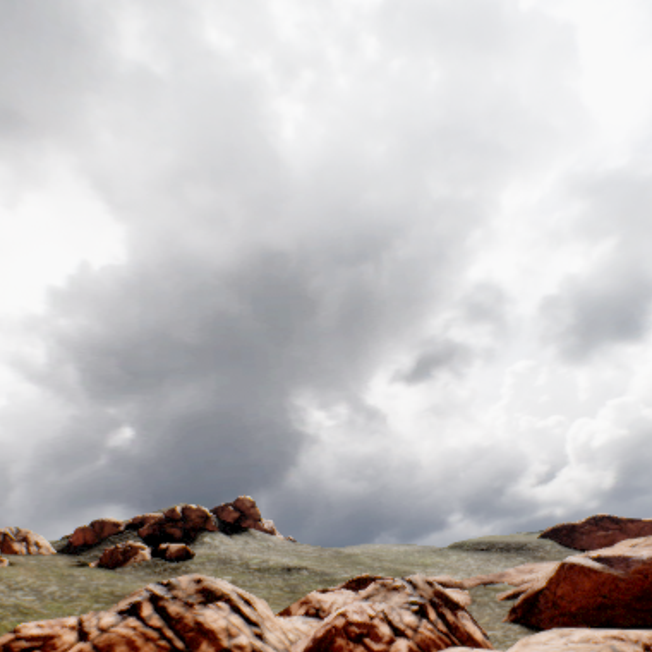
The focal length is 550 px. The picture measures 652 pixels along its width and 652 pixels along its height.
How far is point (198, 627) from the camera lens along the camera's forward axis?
30910 mm

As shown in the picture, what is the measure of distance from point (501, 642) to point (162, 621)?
84.3 feet

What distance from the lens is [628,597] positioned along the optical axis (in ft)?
130

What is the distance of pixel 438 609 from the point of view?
34.9m

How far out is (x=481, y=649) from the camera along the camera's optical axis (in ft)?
102

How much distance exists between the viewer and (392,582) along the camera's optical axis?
125 feet

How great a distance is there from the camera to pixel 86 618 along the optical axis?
31.4m

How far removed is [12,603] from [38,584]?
10.4 meters

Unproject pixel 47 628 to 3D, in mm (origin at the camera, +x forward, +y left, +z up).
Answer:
(30868, 15699, -17506)

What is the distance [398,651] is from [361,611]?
3.54 metres

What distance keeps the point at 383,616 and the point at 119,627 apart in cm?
1573

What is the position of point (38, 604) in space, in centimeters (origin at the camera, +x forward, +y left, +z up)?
(5274, 2743, -2740)

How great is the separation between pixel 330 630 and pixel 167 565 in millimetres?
45980

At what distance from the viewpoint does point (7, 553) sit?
75.0 m

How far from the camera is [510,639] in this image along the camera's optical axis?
3953cm

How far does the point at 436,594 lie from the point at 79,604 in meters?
36.2

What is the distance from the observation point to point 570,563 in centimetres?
4155

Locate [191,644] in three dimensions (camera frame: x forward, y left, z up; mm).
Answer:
(29780, 7519, -18235)
